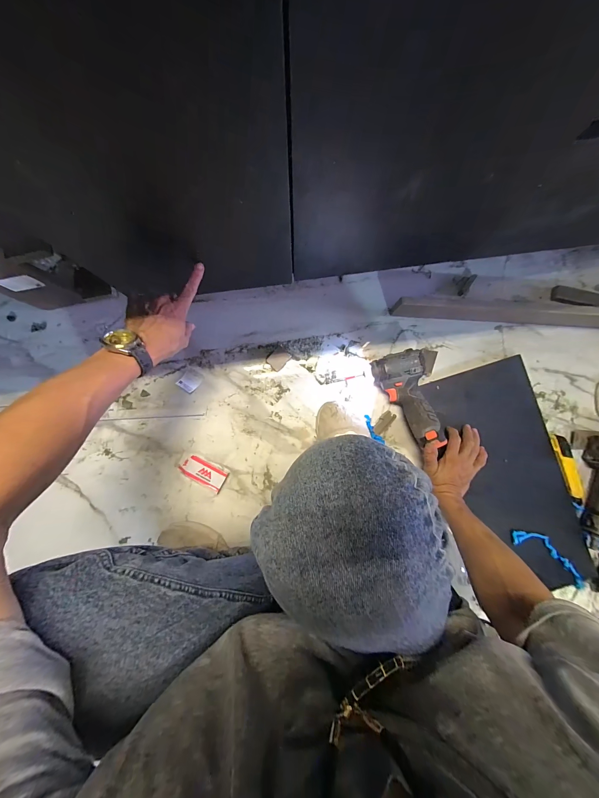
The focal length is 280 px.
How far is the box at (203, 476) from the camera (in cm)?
61.5
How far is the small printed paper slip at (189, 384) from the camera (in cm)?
63.6
